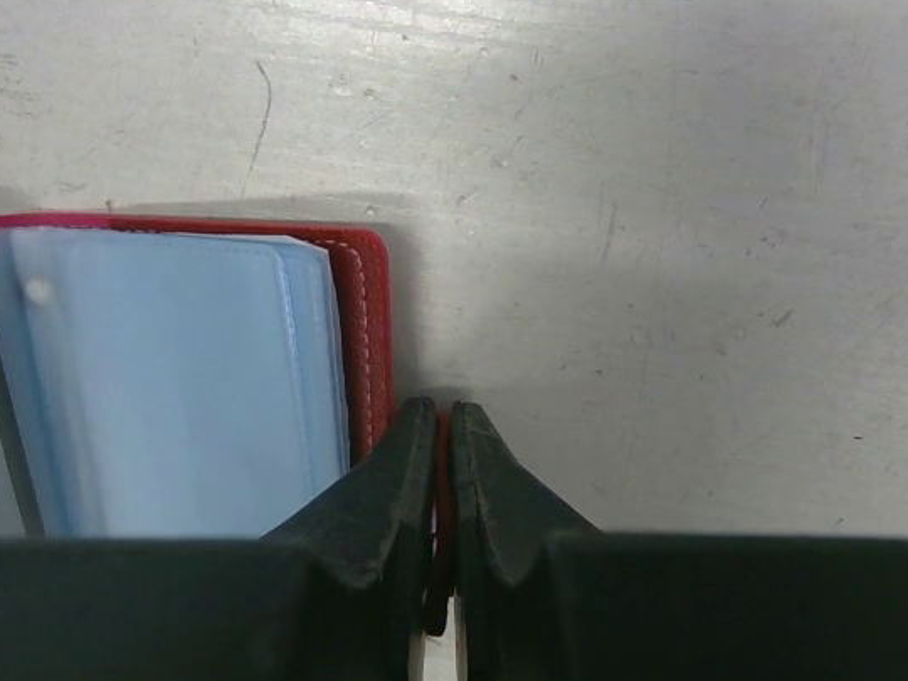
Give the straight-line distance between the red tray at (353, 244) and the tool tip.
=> Roughly 0.039 meters
